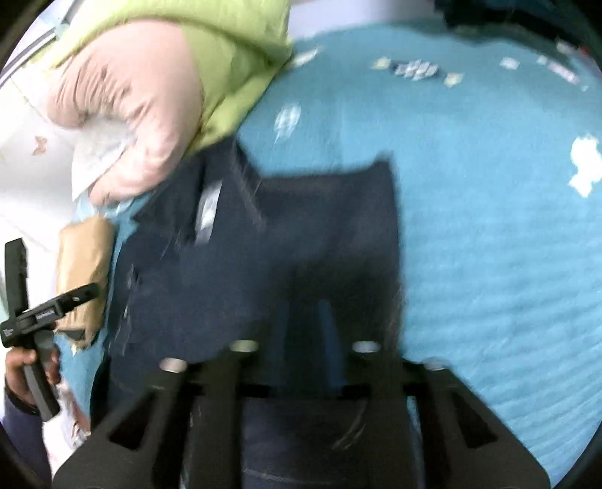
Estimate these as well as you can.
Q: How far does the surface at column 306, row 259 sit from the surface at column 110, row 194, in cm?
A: 53 cm
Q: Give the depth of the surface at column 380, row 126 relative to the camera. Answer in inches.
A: 10 in
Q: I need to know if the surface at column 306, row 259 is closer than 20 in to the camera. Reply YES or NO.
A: YES
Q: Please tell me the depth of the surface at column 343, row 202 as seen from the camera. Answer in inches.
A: 8 in
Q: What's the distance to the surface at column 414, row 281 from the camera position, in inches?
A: 6 in
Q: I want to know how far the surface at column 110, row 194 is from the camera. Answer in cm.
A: 41 cm
